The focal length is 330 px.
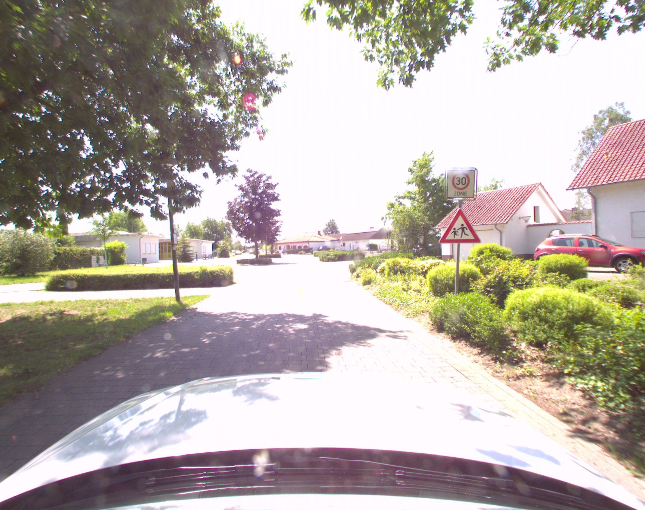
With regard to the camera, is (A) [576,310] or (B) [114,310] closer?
(A) [576,310]

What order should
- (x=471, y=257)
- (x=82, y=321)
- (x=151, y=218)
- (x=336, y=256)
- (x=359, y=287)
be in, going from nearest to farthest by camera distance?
(x=82, y=321)
(x=151, y=218)
(x=471, y=257)
(x=359, y=287)
(x=336, y=256)

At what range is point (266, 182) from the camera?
36.7m

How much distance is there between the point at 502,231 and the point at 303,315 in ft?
58.4

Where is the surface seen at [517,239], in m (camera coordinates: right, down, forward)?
(11.90, -1.00, 21.52)

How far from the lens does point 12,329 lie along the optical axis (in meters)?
6.03

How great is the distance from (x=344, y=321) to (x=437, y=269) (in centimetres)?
335

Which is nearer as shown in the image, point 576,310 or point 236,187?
point 576,310

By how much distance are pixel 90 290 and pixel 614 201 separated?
2573cm

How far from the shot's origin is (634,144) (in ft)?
66.7

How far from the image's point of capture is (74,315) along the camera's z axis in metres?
7.70

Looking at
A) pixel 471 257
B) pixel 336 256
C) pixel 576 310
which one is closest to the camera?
pixel 576 310

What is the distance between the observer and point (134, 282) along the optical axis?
12600 mm

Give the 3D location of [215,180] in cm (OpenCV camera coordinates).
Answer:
(-263, -179, 772)

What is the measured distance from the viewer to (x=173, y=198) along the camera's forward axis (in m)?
7.58

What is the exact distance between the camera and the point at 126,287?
12.3 m

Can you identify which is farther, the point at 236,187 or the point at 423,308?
the point at 236,187

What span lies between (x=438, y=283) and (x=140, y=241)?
128 feet

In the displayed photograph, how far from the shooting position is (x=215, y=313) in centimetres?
797

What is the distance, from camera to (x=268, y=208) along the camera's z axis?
33.9 m

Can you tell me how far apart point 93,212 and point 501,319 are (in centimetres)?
704

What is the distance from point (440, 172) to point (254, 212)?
18556 millimetres

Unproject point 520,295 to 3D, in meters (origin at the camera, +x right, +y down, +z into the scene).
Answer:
(3.01, 0.60, 5.37)
